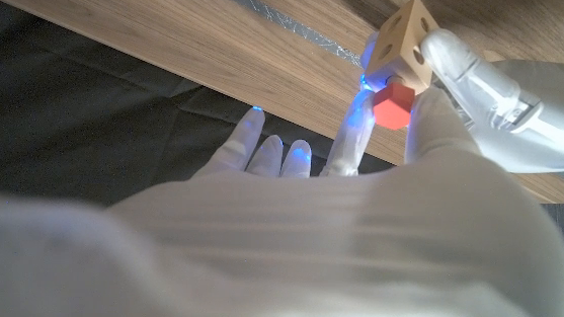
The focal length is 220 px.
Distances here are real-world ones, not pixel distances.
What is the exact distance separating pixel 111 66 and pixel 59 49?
0.255ft

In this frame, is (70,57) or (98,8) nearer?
(98,8)

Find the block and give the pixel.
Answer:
(405, 42)

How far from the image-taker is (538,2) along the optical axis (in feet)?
0.619

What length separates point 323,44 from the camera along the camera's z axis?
11.94 inches

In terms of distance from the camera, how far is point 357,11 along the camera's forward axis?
0.814 ft

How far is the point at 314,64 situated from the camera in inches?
13.58

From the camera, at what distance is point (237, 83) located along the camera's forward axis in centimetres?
45.4

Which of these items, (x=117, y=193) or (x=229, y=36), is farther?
(x=117, y=193)

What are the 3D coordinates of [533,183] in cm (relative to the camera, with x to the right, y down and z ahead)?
(63.0, 5.8, 51.4)

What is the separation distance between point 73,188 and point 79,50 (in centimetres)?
23.2

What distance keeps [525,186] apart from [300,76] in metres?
0.659

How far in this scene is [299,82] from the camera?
397mm

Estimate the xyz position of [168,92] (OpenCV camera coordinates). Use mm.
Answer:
(-229, -124, 484)

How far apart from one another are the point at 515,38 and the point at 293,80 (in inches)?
11.29

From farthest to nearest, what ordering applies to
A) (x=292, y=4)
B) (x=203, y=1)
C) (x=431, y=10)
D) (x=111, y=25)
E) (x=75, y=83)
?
(x=75, y=83) → (x=111, y=25) → (x=203, y=1) → (x=292, y=4) → (x=431, y=10)

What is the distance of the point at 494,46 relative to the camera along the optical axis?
0.236 m

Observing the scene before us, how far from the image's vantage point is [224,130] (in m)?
0.505
